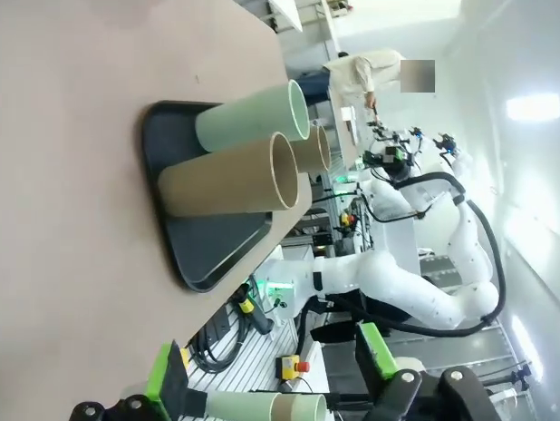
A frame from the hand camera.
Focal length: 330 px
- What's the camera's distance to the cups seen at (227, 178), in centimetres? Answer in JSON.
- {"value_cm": 33.2}
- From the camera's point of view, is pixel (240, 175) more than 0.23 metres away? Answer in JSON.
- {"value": true}
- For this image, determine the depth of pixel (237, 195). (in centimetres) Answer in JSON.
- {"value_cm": 33.6}
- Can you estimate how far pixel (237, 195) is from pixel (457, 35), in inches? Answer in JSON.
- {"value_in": 182.4}
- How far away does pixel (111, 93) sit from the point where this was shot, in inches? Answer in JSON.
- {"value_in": 12.5}
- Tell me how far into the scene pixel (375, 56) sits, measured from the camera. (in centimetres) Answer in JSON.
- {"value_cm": 223.3}
